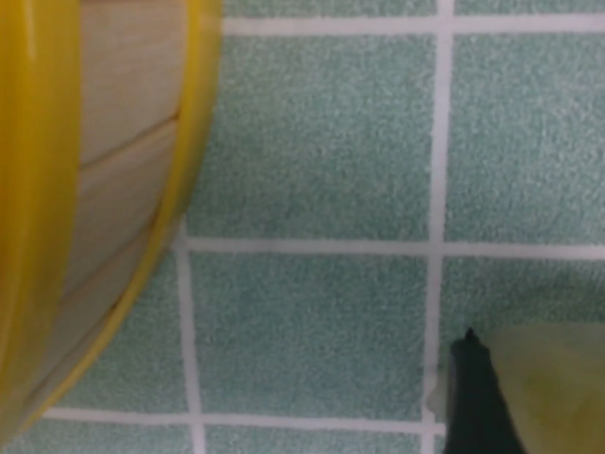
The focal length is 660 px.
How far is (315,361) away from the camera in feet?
0.442

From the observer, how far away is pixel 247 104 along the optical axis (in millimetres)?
119

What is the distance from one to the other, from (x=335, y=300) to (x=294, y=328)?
11 millimetres

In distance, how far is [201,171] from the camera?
0.407 feet

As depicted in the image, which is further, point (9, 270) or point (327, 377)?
point (327, 377)

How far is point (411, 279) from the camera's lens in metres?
0.126

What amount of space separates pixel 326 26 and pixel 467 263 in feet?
0.164

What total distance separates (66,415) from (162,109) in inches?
3.32

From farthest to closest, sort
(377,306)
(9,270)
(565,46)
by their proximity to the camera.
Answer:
(377,306) > (565,46) > (9,270)

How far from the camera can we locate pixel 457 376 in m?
0.098

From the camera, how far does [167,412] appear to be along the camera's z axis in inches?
5.66

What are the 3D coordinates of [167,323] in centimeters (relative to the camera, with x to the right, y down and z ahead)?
(-2.7, 2.0, 13.6)

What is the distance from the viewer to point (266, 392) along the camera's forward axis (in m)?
0.139

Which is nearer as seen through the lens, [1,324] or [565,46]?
[1,324]

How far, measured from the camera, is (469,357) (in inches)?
4.00

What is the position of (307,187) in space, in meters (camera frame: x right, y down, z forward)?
(0.001, -0.007, 0.122)

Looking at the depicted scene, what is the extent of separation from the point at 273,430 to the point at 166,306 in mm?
35

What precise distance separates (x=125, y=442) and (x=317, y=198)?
0.072 metres

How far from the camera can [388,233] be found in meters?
0.123

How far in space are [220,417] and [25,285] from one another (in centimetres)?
8.4

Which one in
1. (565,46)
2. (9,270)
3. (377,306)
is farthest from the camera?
(377,306)

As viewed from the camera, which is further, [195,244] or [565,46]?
[195,244]

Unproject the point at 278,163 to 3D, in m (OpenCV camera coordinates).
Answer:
(-0.004, -0.012, 0.122)
